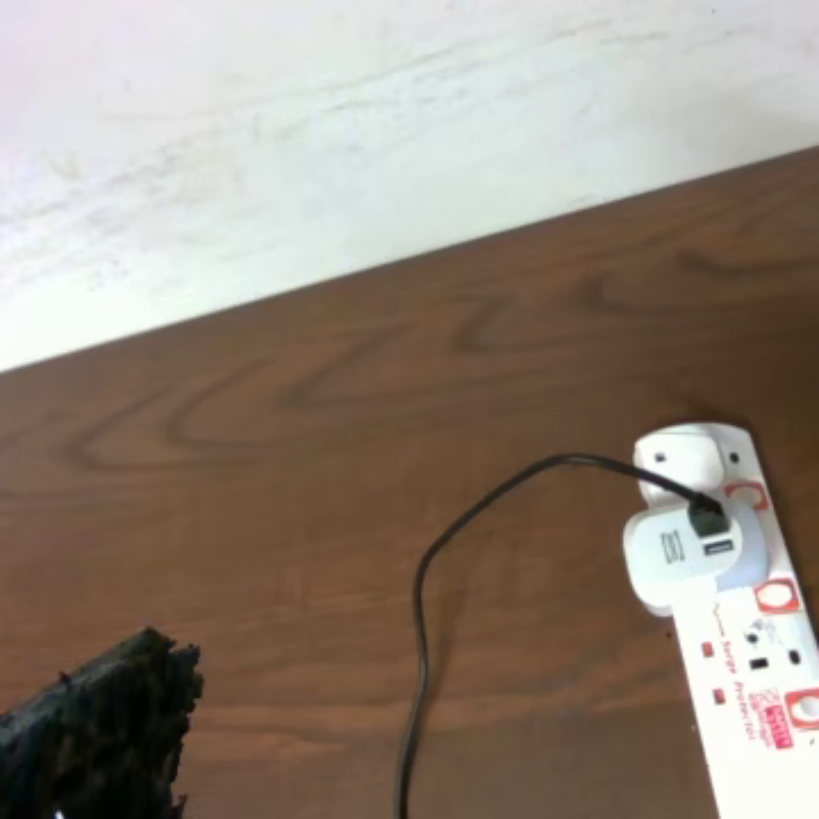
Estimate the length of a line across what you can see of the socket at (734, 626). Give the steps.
True span ≈ 6.6 cm
Endpoints: (678, 644), (804, 604)
Span in the image = √((804 - 678)² + (644 - 604)²) = 132 px
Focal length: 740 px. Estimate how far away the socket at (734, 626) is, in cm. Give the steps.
Distance from the camera = focal length × true span / span in the image = 740 × 6.6 / 132 = 37.0 cm
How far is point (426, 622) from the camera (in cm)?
43.9
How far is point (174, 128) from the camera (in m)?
0.47
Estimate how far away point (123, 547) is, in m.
0.53
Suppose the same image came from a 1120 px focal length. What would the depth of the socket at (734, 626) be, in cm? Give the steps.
Distance from the camera = focal length × true span / span in the image = 1120 × 6.6 / 132 = 56.0 cm
